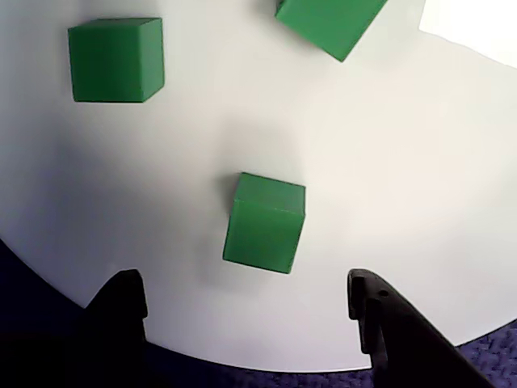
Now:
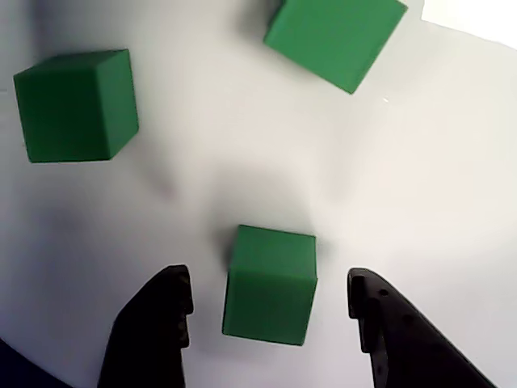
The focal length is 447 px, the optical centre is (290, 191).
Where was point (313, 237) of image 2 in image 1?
[304, 187]
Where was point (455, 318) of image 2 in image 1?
[425, 276]
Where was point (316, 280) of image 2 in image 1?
[304, 217]
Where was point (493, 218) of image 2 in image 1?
[459, 185]
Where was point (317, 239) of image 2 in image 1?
[306, 189]
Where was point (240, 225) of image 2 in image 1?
[242, 173]
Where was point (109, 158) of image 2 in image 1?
[142, 101]
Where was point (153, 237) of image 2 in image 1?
[166, 180]
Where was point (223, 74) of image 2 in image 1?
[238, 46]
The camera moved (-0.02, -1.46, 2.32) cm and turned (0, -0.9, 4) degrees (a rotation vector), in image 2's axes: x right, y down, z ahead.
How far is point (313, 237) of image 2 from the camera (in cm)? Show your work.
In image 1: (304, 187)
Lens distortion: small
Corrected for the turn = (304, 187) rotated by (0, 0.9, -4) degrees = (311, 186)
Parallax in y = 186 - 237 = -51 px
Pixels from centre = 186 - 191 = -5 px
Depth = (focal length × move down - pixels from centre × move ahead) / parallax = (447 × (-1.46) - (-5) × 2.32) / (-51) = (-652.62 - (-11.6)) / (-51) = -641.02 / (-51) = 12.6 cm
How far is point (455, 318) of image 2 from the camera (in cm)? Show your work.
In image 1: (425, 276)
Lens distortion: too large to triangulate
Depth by eye ≈ 13.7 cm
